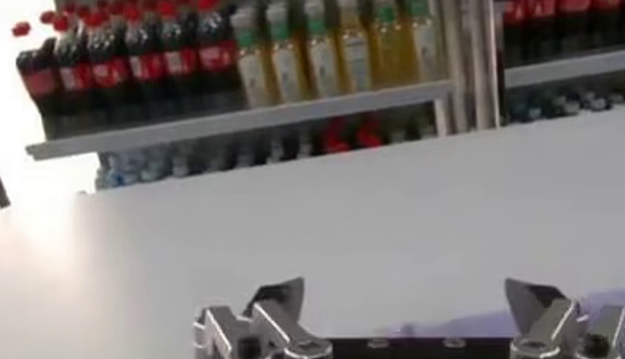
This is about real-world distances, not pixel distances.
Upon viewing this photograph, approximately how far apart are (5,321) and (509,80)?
0.967 metres

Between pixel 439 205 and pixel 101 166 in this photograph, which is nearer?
pixel 439 205

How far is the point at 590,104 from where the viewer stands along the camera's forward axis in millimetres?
1162

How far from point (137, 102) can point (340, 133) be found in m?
0.442

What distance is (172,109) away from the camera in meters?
1.131

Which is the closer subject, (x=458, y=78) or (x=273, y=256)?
(x=273, y=256)

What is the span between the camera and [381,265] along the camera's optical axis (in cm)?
38.1

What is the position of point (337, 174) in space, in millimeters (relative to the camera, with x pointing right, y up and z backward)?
(27, 5, -539)

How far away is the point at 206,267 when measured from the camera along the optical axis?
42.8 cm

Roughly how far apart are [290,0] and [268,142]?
375 millimetres

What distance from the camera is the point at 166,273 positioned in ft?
1.407

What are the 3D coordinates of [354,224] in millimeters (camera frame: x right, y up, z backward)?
(36, -37, -442)

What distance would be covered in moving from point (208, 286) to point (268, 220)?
95mm

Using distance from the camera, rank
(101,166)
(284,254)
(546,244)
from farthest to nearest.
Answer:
(101,166) → (284,254) → (546,244)

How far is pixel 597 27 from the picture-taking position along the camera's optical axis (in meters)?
1.053

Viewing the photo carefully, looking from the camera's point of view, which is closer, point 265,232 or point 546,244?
point 546,244

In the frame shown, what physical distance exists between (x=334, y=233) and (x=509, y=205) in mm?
147

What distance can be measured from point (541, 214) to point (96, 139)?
3.159 feet

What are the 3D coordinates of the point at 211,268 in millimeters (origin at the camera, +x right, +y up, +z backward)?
(-77, -69, -423)

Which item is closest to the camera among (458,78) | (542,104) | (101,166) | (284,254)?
(284,254)

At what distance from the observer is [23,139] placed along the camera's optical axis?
177.0cm

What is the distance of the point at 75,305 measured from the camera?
41.4 cm

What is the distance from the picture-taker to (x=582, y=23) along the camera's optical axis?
3.427 feet
